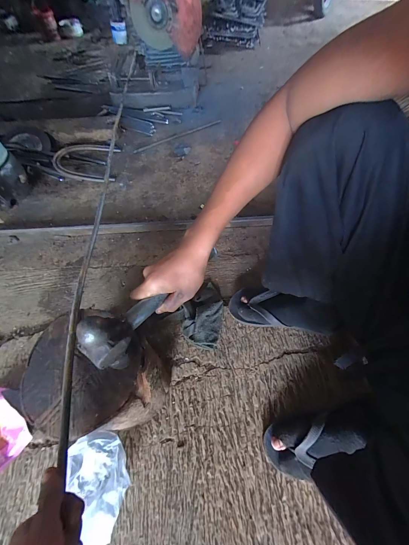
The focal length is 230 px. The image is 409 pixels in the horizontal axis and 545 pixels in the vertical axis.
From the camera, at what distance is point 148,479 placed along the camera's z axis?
45.6cm

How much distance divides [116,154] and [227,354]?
0.979 metres

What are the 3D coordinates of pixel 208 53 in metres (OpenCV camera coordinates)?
(0.024, -1.484, 1.549)

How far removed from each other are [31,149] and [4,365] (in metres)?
0.949

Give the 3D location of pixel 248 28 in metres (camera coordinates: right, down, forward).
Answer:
(0.307, -1.712, 1.603)

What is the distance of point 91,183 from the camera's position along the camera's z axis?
3.026 feet

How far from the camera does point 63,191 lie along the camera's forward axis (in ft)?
2.983

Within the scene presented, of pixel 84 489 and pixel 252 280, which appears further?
pixel 252 280

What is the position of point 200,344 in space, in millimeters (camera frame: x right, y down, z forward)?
(-11, 178, 566)

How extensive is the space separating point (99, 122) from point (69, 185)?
39.4cm

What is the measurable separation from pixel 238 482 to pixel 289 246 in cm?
46.6

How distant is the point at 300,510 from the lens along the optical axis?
16.91 inches

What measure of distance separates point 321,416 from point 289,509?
175 mm

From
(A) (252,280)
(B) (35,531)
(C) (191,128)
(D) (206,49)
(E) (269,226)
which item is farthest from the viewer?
(D) (206,49)

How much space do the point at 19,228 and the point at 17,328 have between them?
371mm

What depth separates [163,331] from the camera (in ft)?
1.934

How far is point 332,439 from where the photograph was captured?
417mm

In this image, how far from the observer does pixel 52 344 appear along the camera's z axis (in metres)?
0.387

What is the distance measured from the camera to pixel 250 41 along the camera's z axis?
1632mm

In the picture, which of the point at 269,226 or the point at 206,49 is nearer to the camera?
the point at 269,226

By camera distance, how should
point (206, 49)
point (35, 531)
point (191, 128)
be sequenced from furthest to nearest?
1. point (206, 49)
2. point (191, 128)
3. point (35, 531)

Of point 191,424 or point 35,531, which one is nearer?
point 35,531

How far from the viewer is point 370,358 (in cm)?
41.0
